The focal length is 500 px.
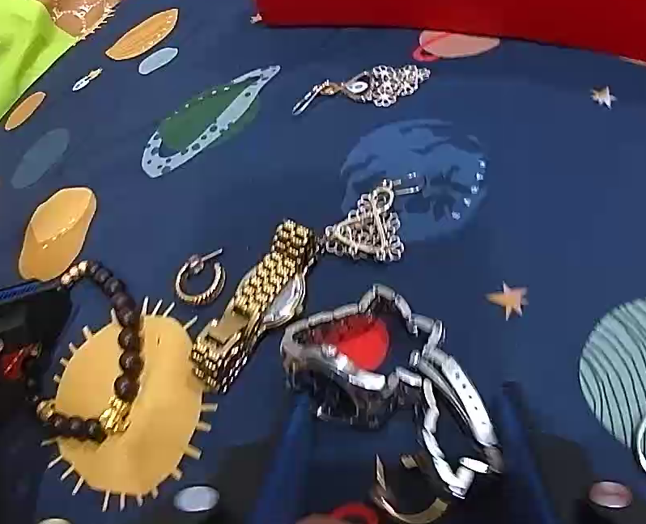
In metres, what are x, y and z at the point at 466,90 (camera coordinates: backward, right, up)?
(-0.181, 0.054, 0.067)

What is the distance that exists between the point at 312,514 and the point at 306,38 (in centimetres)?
20.5

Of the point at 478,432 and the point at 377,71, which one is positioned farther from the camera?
the point at 377,71

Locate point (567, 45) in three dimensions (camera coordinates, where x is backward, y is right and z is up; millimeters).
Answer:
(-180, 100, 94)

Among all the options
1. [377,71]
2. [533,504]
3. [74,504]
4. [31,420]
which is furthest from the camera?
[377,71]

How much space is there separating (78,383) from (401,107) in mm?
154

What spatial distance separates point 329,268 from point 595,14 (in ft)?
0.478

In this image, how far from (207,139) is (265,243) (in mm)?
66

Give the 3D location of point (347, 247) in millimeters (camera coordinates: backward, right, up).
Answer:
(-155, 8, 4)

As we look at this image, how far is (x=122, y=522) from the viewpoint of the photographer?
126mm

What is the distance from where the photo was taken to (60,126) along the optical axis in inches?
9.94

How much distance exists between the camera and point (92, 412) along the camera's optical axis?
14.8 cm

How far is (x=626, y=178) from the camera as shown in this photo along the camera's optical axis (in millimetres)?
142

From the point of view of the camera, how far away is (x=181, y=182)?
0.193 metres

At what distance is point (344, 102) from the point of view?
0.194 m

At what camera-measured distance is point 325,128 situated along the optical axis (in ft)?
0.616

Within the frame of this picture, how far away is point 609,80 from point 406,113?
8.3cm

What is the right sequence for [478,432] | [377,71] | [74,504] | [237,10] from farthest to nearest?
[237,10], [377,71], [74,504], [478,432]

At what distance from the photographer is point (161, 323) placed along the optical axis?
16.0 cm

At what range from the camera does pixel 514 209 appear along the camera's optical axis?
0.148 m

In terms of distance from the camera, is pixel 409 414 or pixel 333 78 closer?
pixel 409 414

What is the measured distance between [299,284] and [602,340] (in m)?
0.089
